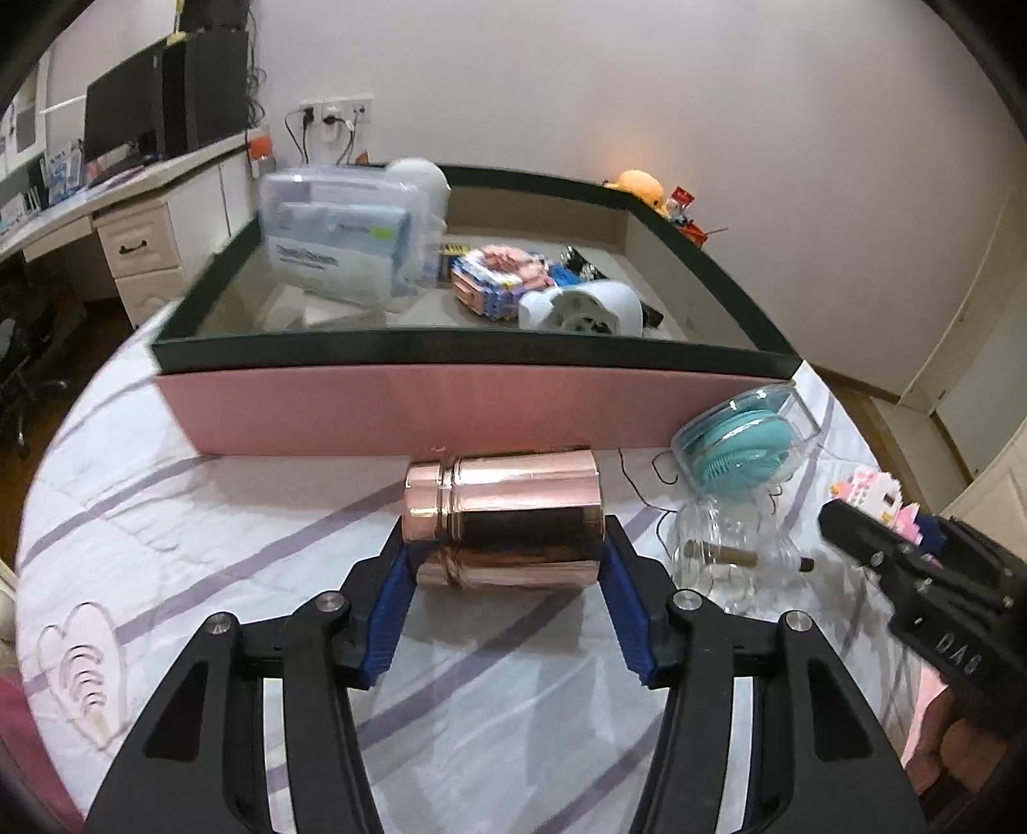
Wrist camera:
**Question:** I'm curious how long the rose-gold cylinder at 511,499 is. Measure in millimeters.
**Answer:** The span of the rose-gold cylinder at 511,499 along its longest direction is 51 mm.

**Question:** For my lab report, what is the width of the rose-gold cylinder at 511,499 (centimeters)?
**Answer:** A gripper closing on the rose-gold cylinder at 511,499 needs an opening of about 2.4 cm.

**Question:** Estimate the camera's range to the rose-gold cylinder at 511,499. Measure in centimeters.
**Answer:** The rose-gold cylinder at 511,499 is at a depth of 9.9 cm.

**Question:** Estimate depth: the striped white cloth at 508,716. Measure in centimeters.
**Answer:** The distance from the camera to the striped white cloth at 508,716 is 9.6 cm.

